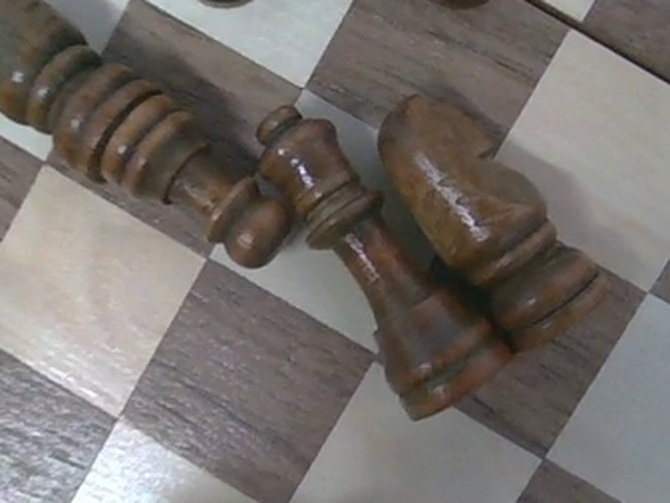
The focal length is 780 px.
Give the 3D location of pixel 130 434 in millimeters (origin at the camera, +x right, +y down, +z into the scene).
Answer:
(-33, 29, 122)

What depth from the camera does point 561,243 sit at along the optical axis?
121mm

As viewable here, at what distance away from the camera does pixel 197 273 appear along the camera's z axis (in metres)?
0.123

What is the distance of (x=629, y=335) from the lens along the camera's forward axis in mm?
120

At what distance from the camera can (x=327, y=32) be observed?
0.406 ft

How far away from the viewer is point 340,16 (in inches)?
4.88

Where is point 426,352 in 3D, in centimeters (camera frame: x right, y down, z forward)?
(1.2, 1.4, 10.6)

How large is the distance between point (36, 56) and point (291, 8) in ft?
0.127

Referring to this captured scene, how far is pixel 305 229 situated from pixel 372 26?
0.107 feet

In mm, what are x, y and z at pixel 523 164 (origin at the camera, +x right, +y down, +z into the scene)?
(29, -13, 122)

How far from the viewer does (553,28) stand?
12.3 centimetres

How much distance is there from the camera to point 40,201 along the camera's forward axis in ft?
0.408

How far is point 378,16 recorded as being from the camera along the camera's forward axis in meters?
0.124

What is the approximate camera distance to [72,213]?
12.4 centimetres

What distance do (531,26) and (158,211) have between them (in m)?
0.064

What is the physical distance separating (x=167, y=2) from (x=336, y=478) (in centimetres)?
7.9

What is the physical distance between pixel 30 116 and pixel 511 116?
71 millimetres

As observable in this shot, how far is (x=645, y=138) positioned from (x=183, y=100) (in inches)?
2.78
